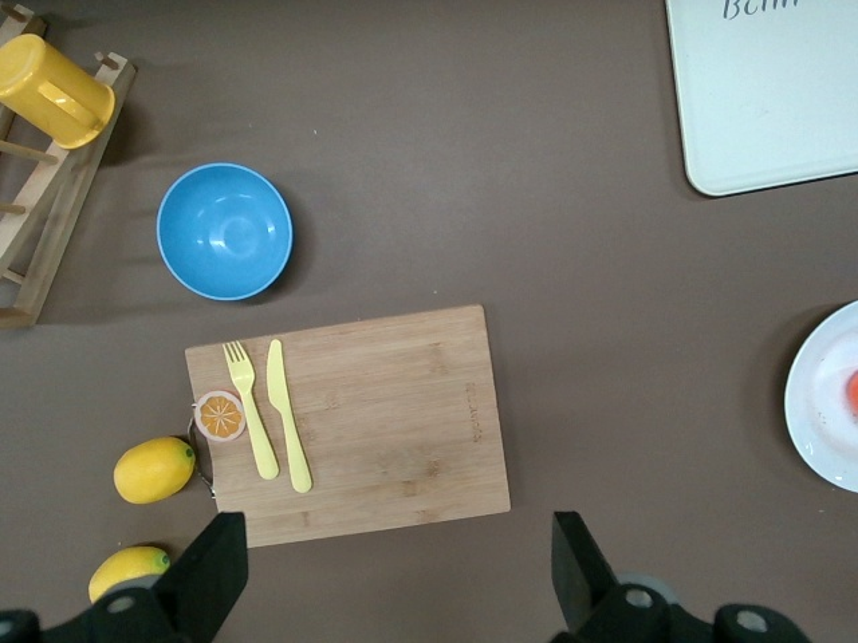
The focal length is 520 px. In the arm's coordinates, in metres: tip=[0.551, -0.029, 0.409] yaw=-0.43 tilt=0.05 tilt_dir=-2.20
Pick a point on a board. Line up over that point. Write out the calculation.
Board: at (390, 417)
Where the gripper would land: (428, 332)
Gap right in the picture ≈ -0.042 m
Gap up in the picture ≈ -0.093 m
Picture right, in the arm's axes = (cos(yaw), sin(yaw)) = (cos(-0.43), sin(-0.43)) = (0.909, -0.417)
Picture up, in the arm's axes = (-sin(yaw), cos(yaw)) = (0.417, 0.909)
Move = gap right * picture right + gap up * picture up = -0.042 * (0.909, -0.417) + (-0.093) * (0.417, 0.909) = (-0.077, -0.067) m
Goal = tip + move = (0.551, -0.029) + (-0.077, -0.067) = (0.474, -0.096) m
Length of the move = sqrt((-0.077)^2 + (-0.067)^2) = 0.102 m
Lined up to begin with (within 0.02 m)? 0.102 >= 0.02, so no
